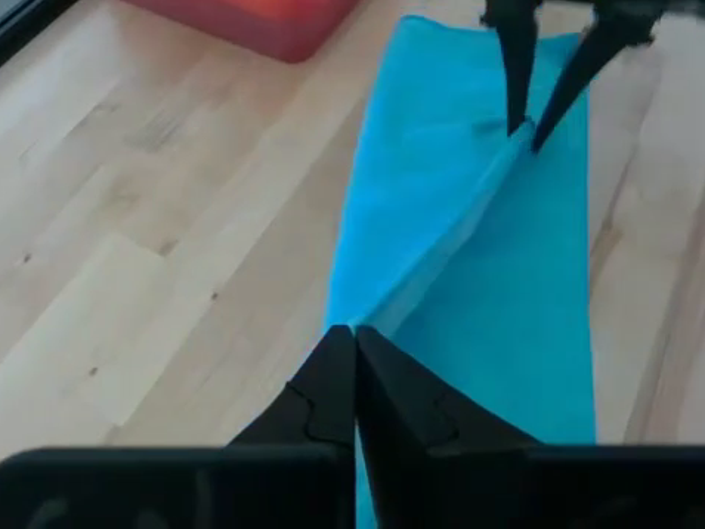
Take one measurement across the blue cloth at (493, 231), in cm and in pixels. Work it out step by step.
Real size ≈ 15.2 cm
Edge pixels: (347, 203), (588, 250)
Apparent size = √((588 - 347)² + (250 - 203)²) = 246 px
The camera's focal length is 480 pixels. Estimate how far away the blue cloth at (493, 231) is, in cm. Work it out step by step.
Distance = focal length · real size / apparent size = 480 · 15.2 / 246 = 29.7 cm
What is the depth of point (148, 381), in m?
0.280
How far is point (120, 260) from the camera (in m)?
0.318
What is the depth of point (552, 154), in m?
0.323
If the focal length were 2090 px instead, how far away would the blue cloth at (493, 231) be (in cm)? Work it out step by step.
Distance = focal length · real size / apparent size = 2090 · 15.2 / 246 = 129.1 cm
